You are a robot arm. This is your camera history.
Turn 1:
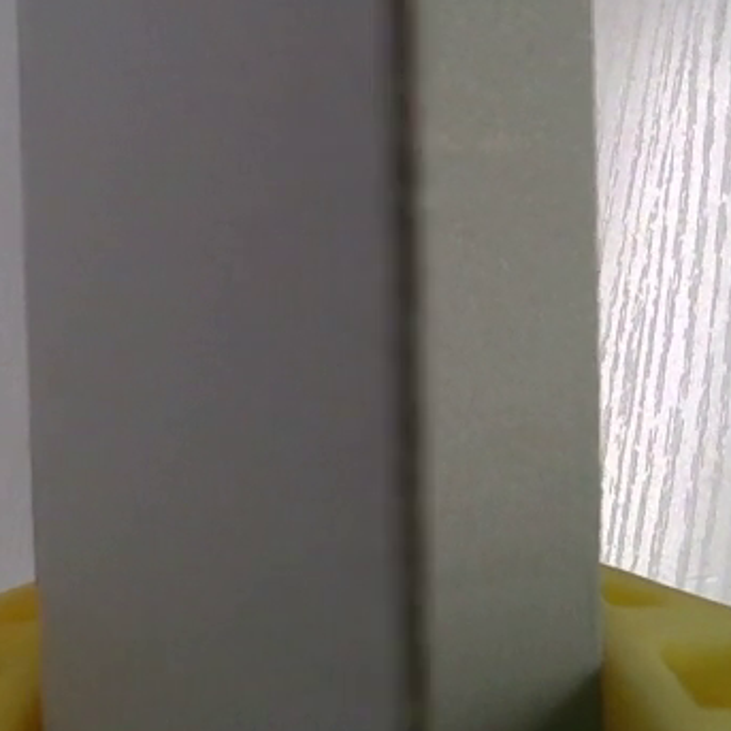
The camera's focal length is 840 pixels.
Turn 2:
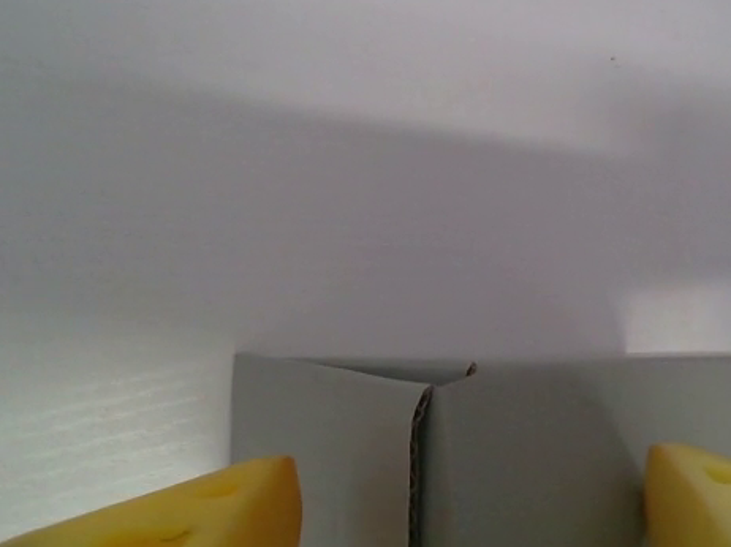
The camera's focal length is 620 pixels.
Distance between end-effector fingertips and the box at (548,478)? 0.5 inches
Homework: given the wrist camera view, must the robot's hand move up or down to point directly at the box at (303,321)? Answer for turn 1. up
